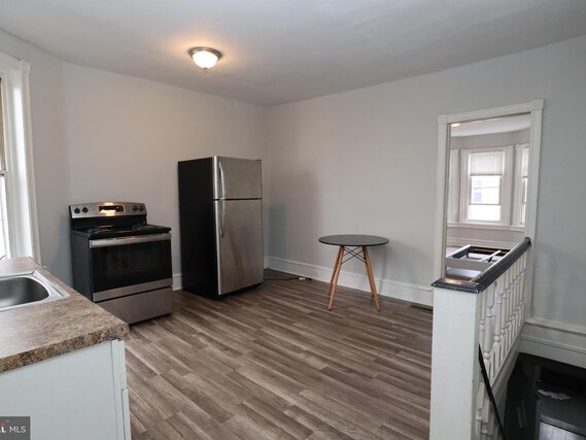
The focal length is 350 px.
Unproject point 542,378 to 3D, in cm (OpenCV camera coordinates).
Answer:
(201, 128, 282)

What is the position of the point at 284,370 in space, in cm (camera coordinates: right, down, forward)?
(-6, 106, 243)

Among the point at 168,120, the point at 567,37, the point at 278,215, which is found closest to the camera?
the point at 567,37

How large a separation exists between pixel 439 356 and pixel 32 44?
3.67 meters

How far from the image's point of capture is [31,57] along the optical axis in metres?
2.83

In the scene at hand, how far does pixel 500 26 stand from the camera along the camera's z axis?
2.53 m

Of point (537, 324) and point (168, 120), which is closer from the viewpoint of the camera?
point (537, 324)

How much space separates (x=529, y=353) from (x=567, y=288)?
2.15 ft

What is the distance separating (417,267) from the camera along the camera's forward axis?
12.4 feet

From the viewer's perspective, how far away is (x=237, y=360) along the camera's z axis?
2.56 m

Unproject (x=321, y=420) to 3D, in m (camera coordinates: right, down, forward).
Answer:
(0.16, 1.11, 1.91)

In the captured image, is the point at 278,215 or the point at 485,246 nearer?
the point at 278,215

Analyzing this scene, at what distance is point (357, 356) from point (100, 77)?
3546 mm

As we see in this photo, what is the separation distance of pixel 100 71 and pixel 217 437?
3.45 m

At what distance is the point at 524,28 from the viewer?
2.56 meters

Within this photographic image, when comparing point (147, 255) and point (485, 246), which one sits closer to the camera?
point (147, 255)

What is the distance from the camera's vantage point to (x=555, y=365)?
2.88 metres

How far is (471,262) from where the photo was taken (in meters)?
5.10

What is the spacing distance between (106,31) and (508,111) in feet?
11.1

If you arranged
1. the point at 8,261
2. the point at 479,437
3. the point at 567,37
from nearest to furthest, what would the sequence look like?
1. the point at 479,437
2. the point at 8,261
3. the point at 567,37

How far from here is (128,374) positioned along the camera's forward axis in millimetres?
2321

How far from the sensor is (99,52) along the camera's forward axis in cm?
297

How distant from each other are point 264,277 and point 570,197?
342cm
